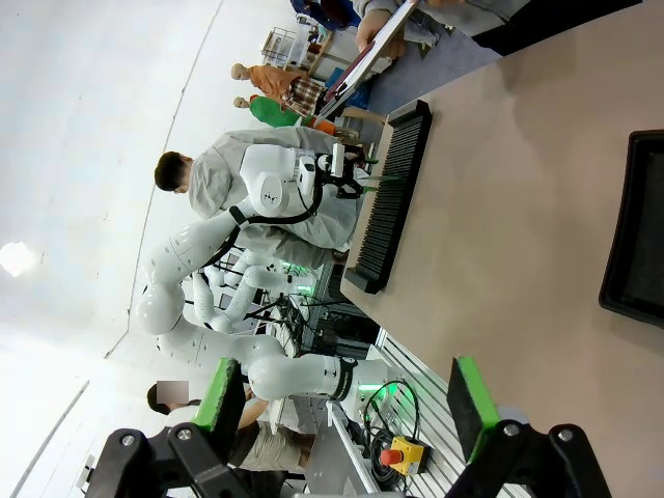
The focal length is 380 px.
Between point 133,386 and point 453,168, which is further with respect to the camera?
point 133,386

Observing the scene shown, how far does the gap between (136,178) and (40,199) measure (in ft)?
4.79

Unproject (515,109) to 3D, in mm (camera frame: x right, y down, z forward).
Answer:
(307, -250, 548)

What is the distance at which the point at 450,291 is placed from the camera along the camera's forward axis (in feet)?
2.06

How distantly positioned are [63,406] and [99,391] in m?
0.52

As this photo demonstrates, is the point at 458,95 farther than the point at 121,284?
No

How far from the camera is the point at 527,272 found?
462mm

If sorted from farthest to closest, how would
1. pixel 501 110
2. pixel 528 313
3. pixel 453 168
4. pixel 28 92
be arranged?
pixel 28 92 → pixel 453 168 → pixel 501 110 → pixel 528 313

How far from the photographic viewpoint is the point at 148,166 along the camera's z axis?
436.9 cm

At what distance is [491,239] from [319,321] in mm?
1737

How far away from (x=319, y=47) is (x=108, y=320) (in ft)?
15.54

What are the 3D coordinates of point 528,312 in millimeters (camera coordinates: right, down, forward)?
(256, 73, 442)

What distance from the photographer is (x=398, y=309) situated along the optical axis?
79.0 centimetres

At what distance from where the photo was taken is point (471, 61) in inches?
91.75

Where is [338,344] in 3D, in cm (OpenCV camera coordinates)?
(3.4, 57.1, 238.3)

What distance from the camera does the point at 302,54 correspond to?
176.78 inches

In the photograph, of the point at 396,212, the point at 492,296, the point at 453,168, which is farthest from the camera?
the point at 396,212

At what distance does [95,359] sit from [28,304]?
1.70 meters

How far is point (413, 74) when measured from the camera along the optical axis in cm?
337.6

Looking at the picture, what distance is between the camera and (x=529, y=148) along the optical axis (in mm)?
501

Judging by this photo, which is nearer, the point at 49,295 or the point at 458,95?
the point at 458,95

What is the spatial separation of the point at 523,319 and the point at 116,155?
503.3 cm

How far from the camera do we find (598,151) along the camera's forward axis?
372 mm
